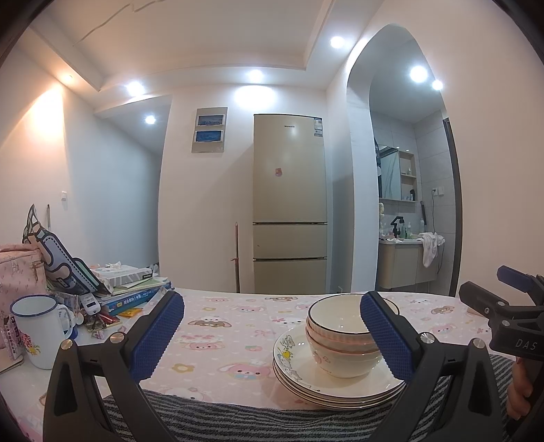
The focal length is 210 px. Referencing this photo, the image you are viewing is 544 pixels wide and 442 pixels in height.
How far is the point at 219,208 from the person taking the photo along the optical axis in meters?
1.888

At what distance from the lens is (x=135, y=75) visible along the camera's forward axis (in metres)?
1.488

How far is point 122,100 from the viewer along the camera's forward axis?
1796 mm

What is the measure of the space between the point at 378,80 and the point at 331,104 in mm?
575

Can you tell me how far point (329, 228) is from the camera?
2.024 metres

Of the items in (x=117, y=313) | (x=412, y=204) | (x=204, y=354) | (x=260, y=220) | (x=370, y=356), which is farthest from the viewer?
(x=412, y=204)

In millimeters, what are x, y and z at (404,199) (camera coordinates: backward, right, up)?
(-2070, 1506, 265)

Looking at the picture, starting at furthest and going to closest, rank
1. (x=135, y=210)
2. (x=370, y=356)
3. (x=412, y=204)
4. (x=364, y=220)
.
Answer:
(x=135, y=210)
(x=412, y=204)
(x=364, y=220)
(x=370, y=356)

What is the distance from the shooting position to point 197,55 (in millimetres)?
1551

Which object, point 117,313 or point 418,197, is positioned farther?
point 418,197

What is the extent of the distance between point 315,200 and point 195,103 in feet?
5.304

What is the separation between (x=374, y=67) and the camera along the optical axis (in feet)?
4.262

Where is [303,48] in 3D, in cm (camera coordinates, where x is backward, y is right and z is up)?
(-153.7, 30.4, 166.9)

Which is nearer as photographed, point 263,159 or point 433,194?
point 263,159

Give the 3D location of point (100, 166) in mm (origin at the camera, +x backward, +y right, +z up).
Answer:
(-2106, -2301, 773)

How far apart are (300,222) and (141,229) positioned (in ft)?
10.079

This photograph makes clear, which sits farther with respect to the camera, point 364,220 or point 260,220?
point 364,220

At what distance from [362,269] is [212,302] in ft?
4.444

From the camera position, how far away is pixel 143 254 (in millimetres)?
3281

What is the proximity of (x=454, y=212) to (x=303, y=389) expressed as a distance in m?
2.331

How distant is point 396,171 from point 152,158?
4.043 metres

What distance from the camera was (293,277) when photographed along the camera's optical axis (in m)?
1.429

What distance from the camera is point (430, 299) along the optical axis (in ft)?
1.622
